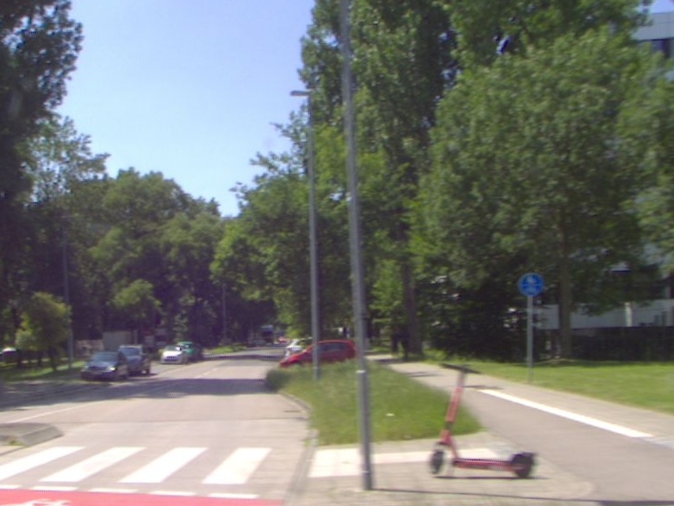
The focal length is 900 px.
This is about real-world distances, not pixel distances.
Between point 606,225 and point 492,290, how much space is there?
8206 mm

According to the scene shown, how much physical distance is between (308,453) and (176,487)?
358 centimetres

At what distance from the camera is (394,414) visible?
46.9 ft

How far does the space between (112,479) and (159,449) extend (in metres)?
3.28

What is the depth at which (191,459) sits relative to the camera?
12.4 m

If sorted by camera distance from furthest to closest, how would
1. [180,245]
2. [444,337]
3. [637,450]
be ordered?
[180,245]
[444,337]
[637,450]

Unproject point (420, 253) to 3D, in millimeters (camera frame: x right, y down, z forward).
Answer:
(4039, 129, 47154)

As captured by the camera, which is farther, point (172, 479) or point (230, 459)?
point (230, 459)

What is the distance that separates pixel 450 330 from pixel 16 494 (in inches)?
1623

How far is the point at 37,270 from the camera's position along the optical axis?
235ft

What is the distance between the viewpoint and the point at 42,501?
28.7ft

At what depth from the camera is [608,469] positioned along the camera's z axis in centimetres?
1034

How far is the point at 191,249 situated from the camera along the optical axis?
251 feet

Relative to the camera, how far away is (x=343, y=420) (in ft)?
49.3

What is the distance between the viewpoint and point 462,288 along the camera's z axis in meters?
46.2

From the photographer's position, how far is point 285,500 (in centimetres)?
915

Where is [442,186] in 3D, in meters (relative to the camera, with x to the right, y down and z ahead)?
(3.91, -2.41, 36.66)

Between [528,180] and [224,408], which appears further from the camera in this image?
[528,180]

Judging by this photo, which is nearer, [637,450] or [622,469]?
[622,469]

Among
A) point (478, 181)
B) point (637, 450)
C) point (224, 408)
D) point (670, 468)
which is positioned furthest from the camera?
point (478, 181)

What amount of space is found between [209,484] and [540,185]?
25917 mm

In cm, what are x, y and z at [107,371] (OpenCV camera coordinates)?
(-1097, 538, 4174)

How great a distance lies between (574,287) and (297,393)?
25261 millimetres
